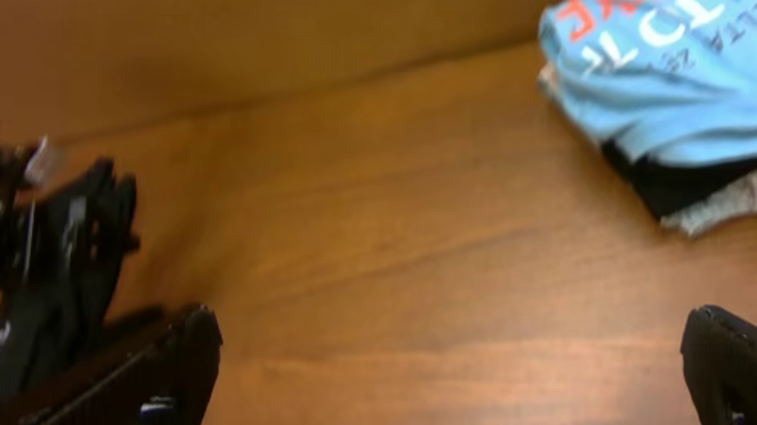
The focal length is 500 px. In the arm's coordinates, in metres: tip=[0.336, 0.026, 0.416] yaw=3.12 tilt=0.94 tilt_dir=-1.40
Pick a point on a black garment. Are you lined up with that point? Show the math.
Black garment: at (673, 188)
Where the gripper would land if it went straight down: (570, 395)
Gap right in the picture ≈ 0.110 m
Gap up in the picture ≈ 0.160 m
Picture right, in the arm's axes = (cos(yaw), sin(yaw)) = (cos(3.12), sin(3.12)) = (-1.000, 0.022)
Picture up, in the arm's axes = (-sin(yaw), cos(yaw)) = (-0.022, -1.000)
Move = gap right · picture right + gap up · picture up = 0.110 · (-1.000, 0.022) + 0.160 · (-0.022, -1.000) = (-0.114, -0.158) m
Goal = tip + move = (0.336, 0.026) + (-0.114, -0.158) = (0.222, -0.132) m
Distance to move = √((-0.114)² + (-0.158)²) = 0.195 m
Lined up (within 0.02 m)? 0.195 ≥ 0.02, so no
